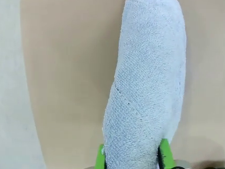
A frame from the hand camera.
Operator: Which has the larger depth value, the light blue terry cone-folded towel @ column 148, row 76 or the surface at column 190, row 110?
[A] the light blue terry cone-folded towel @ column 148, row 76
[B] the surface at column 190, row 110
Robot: B
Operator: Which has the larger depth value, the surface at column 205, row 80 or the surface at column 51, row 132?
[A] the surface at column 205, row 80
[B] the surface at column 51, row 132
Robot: B
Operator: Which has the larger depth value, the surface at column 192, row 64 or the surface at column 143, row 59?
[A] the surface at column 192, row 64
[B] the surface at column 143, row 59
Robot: A
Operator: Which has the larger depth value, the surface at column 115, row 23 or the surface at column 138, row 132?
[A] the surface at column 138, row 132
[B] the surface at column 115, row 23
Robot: B
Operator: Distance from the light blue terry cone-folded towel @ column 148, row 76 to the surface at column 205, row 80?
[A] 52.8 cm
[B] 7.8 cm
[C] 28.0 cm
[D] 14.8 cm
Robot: D
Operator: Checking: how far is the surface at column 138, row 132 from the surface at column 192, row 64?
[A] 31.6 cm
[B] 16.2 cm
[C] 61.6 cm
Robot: B
